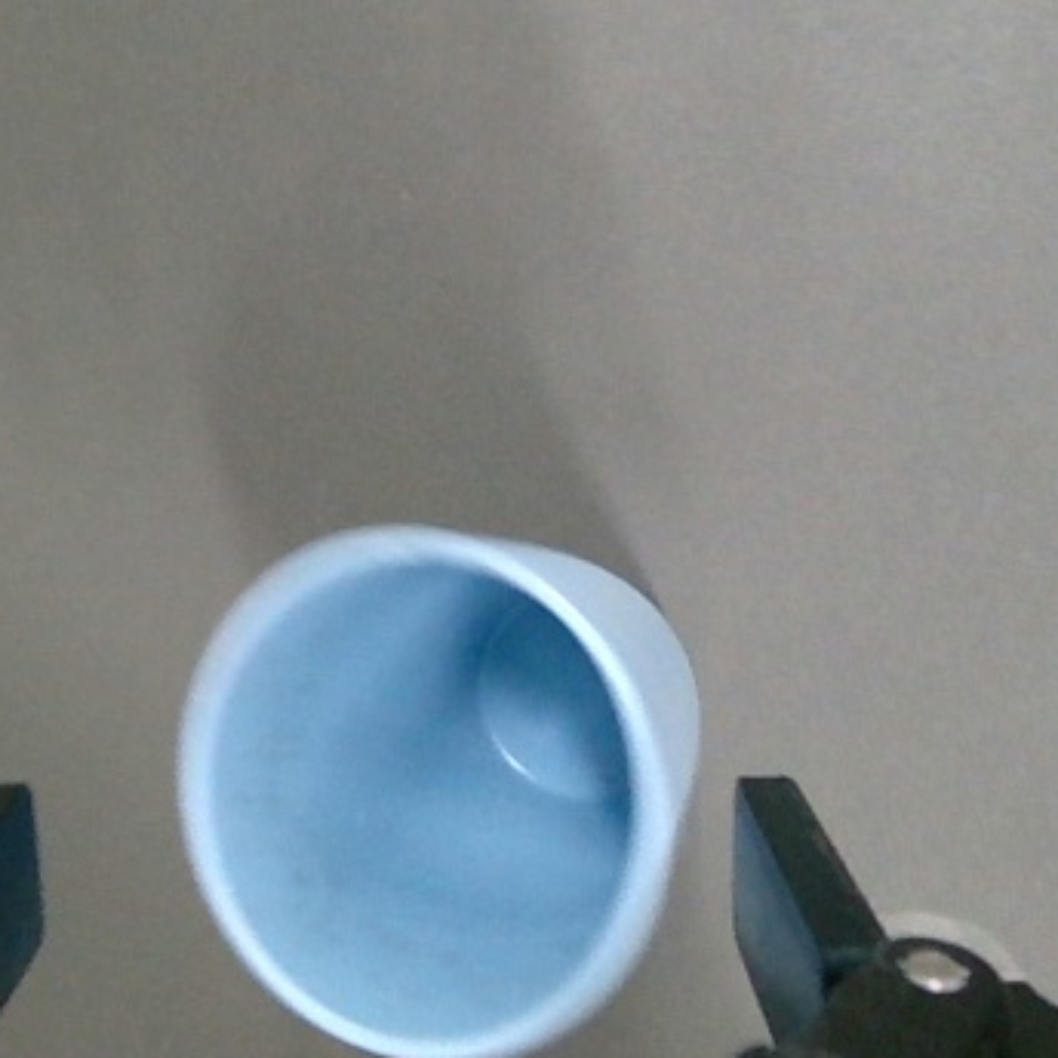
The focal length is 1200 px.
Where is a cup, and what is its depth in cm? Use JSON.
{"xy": [444, 724], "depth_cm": 25.8}
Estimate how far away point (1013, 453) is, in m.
0.26
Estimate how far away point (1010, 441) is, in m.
0.26
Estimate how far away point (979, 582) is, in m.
0.26
